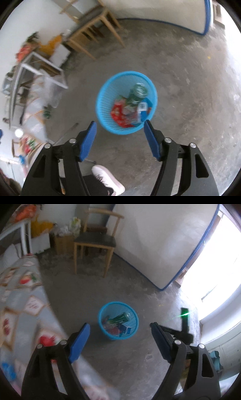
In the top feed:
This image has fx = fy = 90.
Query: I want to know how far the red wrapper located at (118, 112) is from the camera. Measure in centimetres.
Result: 43.4
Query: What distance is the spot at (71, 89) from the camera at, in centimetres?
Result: 94.6
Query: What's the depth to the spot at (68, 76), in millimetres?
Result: 1116
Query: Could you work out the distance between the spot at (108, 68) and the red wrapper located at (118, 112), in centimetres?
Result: 45.2
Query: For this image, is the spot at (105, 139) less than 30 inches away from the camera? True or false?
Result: true
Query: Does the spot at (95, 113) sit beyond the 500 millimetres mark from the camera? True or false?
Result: true
